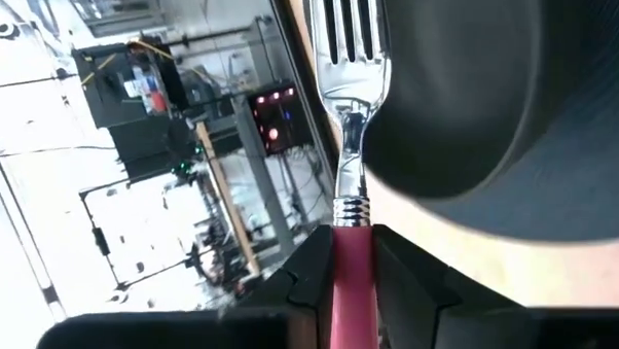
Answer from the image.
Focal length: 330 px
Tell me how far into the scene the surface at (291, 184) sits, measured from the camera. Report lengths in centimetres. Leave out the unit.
314.7
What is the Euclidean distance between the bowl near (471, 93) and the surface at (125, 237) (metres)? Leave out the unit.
3.592
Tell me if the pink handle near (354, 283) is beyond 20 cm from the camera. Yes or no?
no
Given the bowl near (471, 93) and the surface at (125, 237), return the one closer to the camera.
bowl near (471, 93)
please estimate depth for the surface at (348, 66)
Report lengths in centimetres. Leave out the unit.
10.9
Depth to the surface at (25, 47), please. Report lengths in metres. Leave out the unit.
3.055
